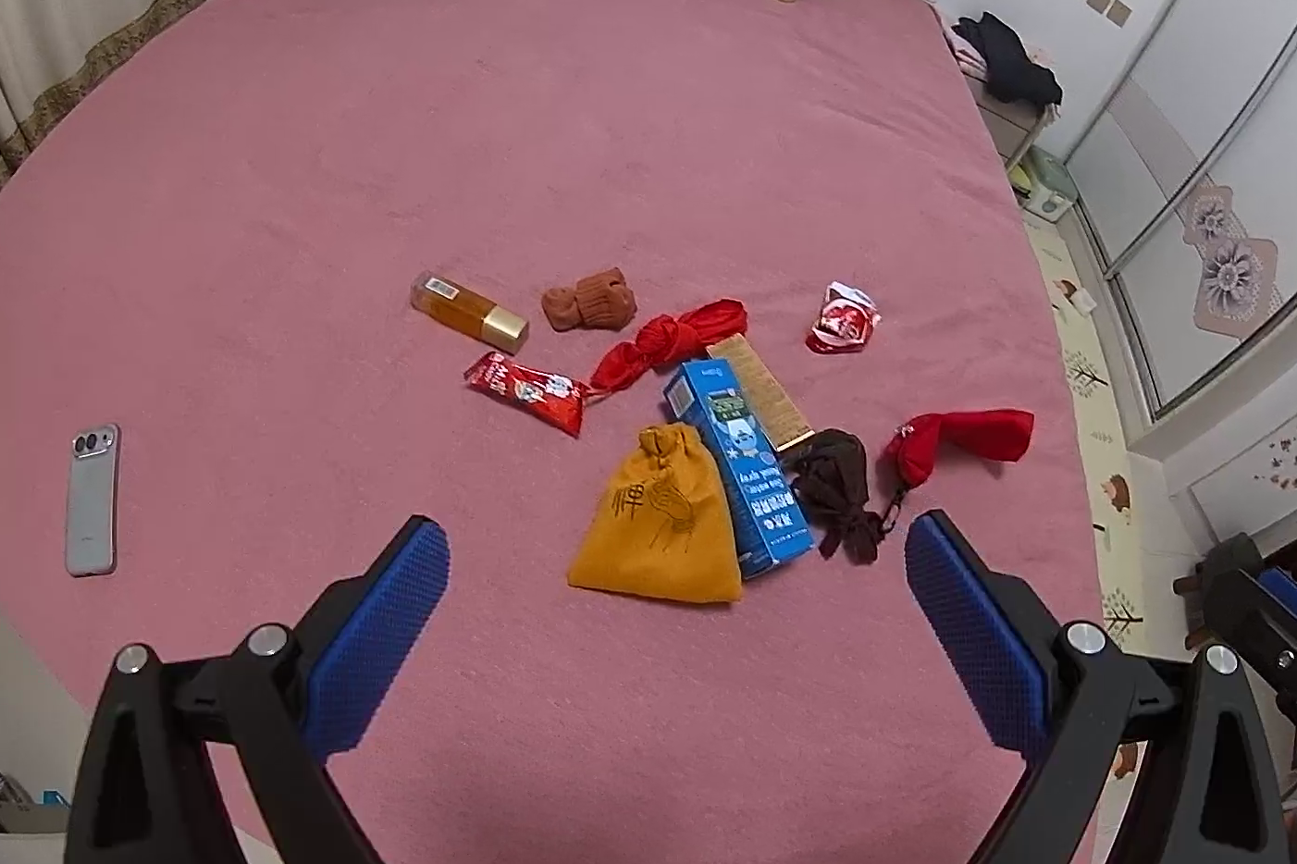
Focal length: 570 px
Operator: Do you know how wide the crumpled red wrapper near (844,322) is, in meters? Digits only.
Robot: 0.060
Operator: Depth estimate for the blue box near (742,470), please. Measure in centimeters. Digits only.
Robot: 42.1
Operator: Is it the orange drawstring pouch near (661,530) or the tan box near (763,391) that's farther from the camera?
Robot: tan box
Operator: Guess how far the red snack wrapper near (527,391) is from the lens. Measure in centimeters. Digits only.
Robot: 45.9
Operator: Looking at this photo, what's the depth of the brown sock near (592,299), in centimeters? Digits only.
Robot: 50.9
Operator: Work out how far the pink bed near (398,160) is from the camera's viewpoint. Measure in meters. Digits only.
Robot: 0.601
